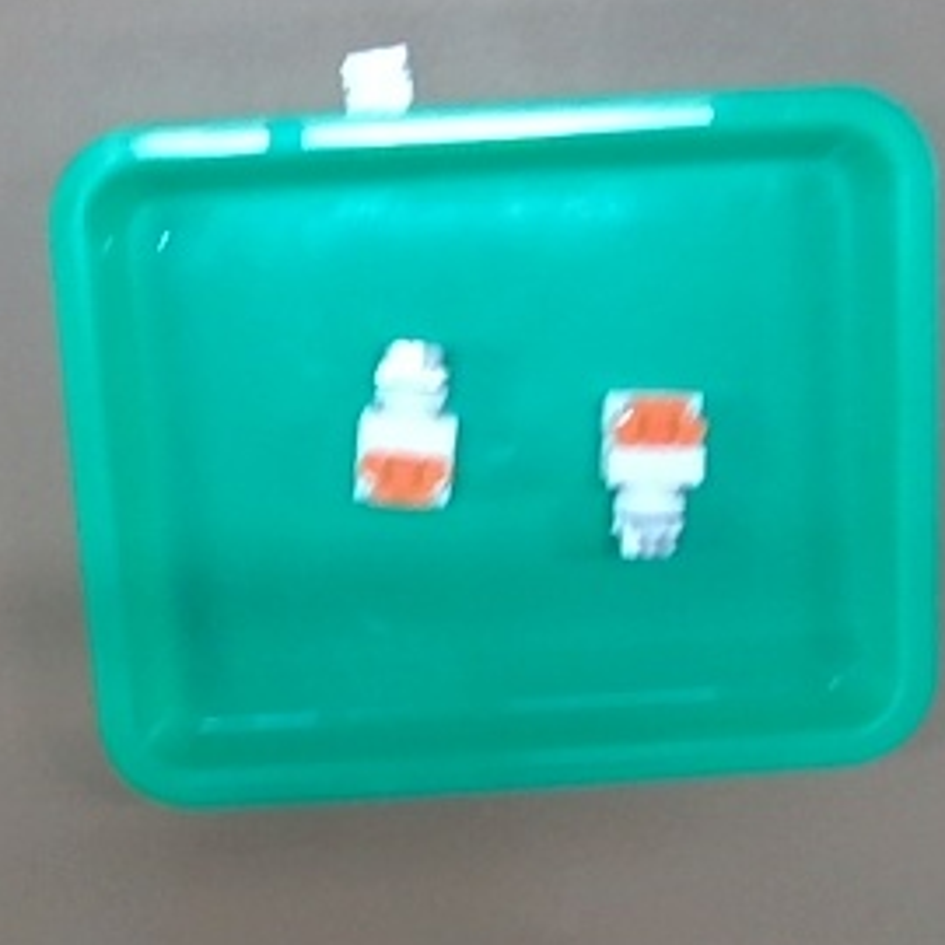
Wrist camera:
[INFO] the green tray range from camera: 557 mm
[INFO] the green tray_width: 329 mm
